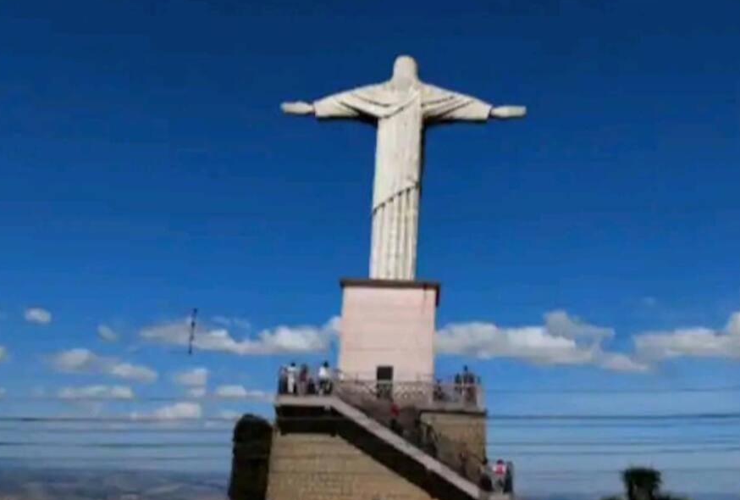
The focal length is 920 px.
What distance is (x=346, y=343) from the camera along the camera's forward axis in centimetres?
2807

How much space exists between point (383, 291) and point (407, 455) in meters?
5.40

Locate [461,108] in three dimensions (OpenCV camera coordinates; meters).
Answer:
(2.98, -4.60, 29.72)

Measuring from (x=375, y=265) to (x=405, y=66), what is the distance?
6.91 meters

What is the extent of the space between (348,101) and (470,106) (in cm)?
401

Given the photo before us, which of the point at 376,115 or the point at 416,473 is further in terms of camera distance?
the point at 376,115

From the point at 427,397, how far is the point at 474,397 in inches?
54.3

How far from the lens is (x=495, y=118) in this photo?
29.8 m

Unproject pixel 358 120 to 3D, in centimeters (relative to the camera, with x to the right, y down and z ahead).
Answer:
(-38, -431, 3064)

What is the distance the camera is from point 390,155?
1155 inches

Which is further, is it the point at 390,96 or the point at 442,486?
the point at 390,96

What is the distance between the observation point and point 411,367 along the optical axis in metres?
27.6

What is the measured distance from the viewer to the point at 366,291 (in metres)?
28.1

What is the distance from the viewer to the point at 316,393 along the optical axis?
84.3 feet

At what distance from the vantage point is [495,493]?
79.8ft

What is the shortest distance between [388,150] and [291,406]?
8.87 meters

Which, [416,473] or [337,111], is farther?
[337,111]

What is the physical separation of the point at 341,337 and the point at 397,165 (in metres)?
5.74

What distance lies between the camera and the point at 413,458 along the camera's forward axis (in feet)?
81.8

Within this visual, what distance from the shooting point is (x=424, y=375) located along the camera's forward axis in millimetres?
27418

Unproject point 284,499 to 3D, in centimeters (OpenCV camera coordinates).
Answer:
(-240, 696, 2557)
